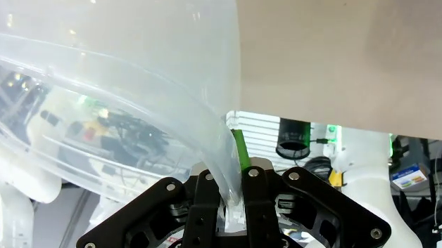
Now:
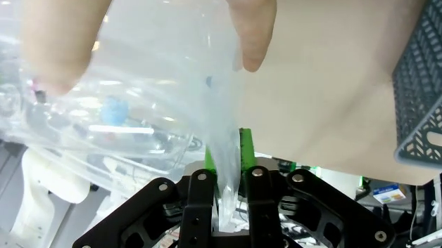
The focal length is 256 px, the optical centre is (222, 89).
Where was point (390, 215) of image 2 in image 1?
[409, 202]
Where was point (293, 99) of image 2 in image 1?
[299, 4]
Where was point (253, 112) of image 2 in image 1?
[245, 40]
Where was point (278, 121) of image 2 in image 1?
[282, 49]
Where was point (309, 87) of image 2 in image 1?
out of view
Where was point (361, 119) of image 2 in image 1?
[397, 31]
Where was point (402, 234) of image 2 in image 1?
[424, 220]
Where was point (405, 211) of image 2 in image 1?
[423, 197]
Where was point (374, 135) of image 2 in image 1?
[415, 58]
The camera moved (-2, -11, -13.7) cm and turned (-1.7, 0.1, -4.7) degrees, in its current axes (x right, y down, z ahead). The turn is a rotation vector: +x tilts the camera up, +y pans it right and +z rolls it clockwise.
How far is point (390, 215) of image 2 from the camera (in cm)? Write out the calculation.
In image 1: (409, 202)
Lens distortion: too large to triangulate
Depth ≈ 214.4 cm
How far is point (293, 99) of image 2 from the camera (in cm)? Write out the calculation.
In image 1: (299, 4)
Lens distortion: too large to triangulate
Depth ≈ 39.7 cm
